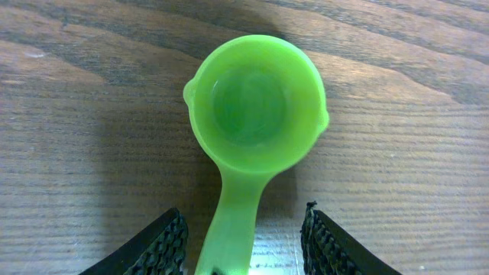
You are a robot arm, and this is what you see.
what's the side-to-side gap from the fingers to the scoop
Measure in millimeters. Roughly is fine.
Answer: 5 mm to the right
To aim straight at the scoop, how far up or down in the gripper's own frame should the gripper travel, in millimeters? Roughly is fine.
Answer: 42 mm up
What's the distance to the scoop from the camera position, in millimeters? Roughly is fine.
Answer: 103 mm
